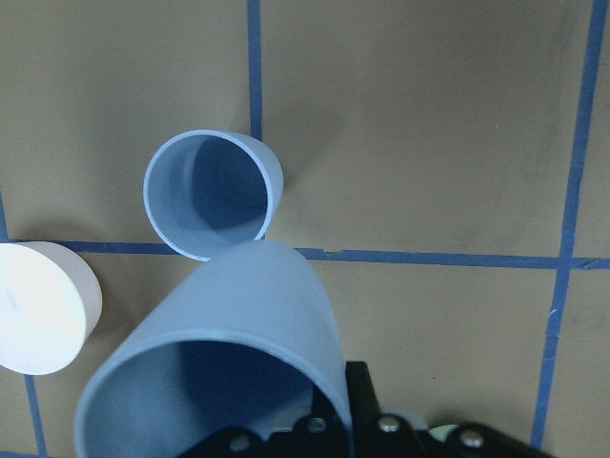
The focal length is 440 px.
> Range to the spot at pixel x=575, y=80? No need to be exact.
12 inches.
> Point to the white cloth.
No white cloth in view, so I can't say.
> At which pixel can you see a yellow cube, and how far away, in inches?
I don't see any yellow cube in this image.
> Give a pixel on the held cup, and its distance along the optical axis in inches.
x=220, y=367, 8 inches
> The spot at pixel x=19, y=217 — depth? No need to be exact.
16 inches.
